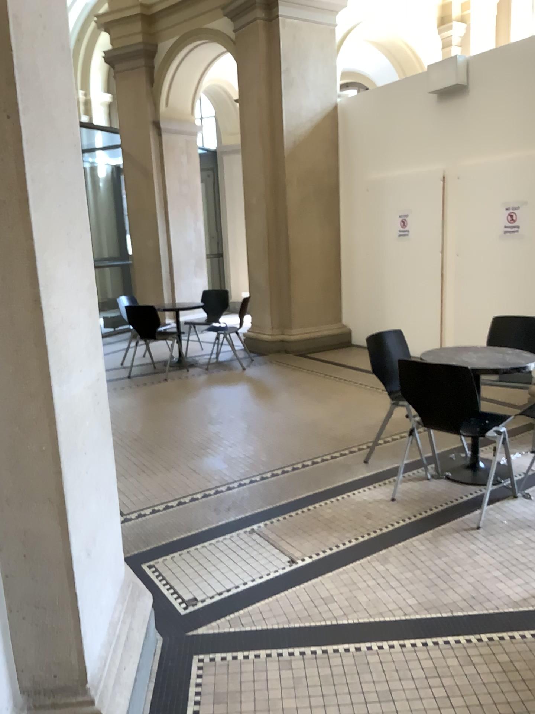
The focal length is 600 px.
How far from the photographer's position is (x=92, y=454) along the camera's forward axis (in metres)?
1.82

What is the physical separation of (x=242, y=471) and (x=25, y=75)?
2823mm

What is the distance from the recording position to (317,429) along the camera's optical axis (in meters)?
4.51

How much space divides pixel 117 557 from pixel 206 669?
1.62 ft

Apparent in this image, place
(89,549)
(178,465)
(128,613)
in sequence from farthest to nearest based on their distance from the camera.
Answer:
1. (178,465)
2. (128,613)
3. (89,549)

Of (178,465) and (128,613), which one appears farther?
(178,465)

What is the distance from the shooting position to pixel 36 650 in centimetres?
159

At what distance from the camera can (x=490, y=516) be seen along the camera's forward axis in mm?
3078

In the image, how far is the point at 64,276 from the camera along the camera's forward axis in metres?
1.63

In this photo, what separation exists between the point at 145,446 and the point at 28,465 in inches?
115

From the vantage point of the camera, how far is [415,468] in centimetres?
369

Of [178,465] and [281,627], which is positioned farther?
[178,465]

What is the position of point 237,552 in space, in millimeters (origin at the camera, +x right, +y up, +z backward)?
(-151, -935, -2832)

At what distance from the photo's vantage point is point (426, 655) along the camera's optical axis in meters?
2.09

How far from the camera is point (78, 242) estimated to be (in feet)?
5.80

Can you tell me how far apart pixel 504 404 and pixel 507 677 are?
1663 millimetres

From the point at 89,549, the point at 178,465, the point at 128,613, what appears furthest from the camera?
the point at 178,465

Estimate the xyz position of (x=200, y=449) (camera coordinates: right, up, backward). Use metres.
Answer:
(-0.48, -0.67, -4.25)

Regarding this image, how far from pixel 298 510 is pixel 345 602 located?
2.84 ft

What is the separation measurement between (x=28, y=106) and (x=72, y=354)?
25.1 inches

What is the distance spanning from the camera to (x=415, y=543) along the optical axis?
2828 mm

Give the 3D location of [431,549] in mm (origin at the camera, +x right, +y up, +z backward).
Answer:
(757, -902, -2770)
